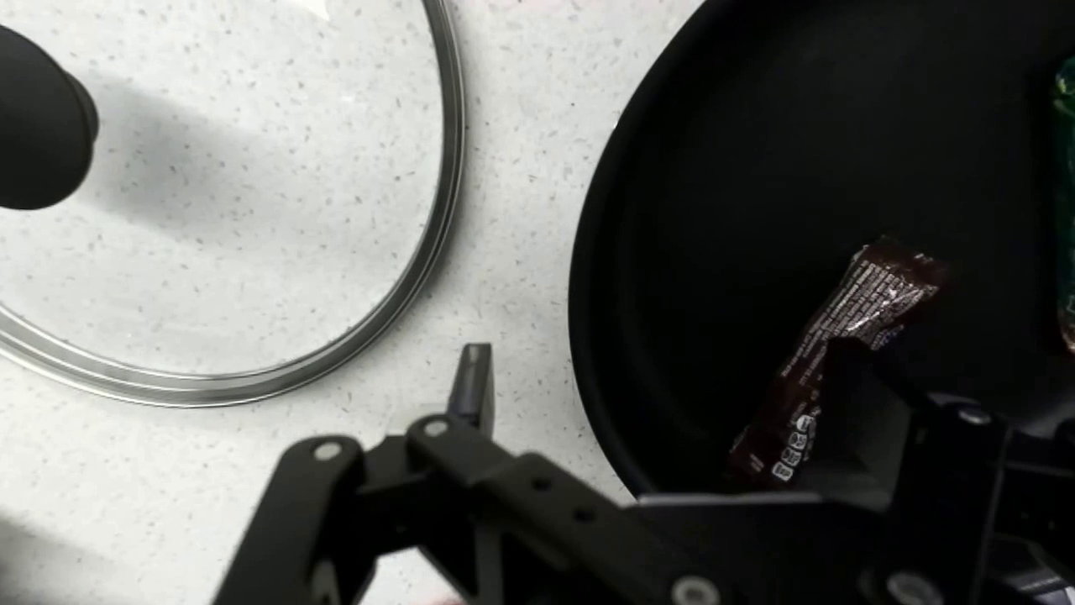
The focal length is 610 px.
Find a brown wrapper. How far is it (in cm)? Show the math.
Location: (894, 276)
Edges: (739, 478), (912, 251)
Size in pixels = sqrt((912 - 739)**2 + (478 - 251)**2) = 285 px
True size ~ 11.8 cm
Distance from the camera = focal length * true size / size in pixels = 610 * 11.8 / 285 = 25.3 cm
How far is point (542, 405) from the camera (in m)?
0.301
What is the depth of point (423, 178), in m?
0.259
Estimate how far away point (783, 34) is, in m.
0.223
